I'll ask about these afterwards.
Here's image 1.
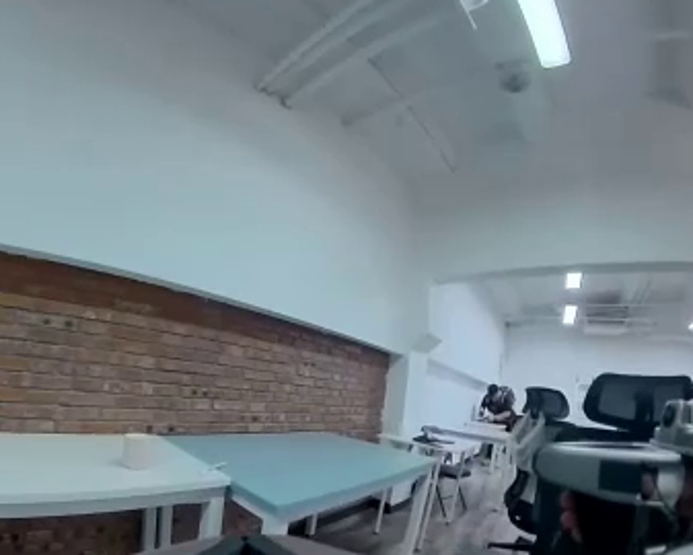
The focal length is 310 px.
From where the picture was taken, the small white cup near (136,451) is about 58 cm away.
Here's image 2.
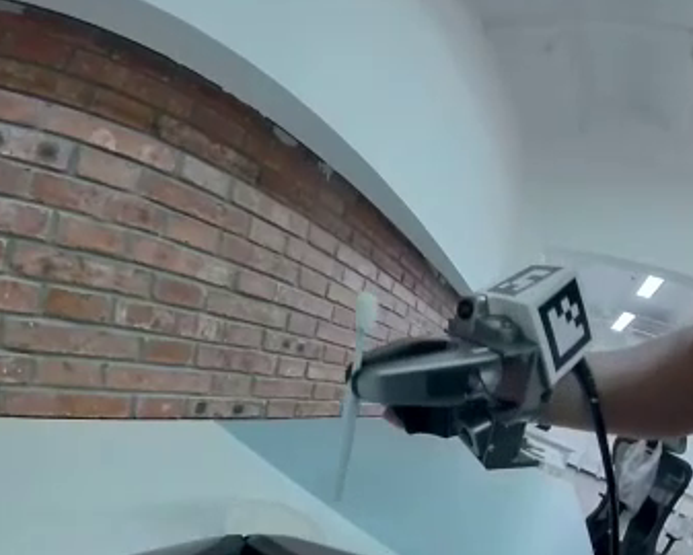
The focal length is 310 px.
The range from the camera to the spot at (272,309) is 70 cm.
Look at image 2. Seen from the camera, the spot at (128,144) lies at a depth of 43 cm.
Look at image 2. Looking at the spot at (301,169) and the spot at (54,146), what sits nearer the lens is the spot at (54,146).
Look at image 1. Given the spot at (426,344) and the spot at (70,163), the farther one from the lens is the spot at (426,344).
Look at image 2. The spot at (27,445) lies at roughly 21 cm from the camera.
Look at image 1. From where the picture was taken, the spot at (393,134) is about 253 cm away.
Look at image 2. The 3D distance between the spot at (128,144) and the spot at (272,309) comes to 44 cm.
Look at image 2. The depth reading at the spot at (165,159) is 48 cm.
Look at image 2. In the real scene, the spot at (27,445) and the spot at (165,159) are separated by 51 cm, point to point.
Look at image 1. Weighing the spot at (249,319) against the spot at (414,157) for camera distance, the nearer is the spot at (249,319).
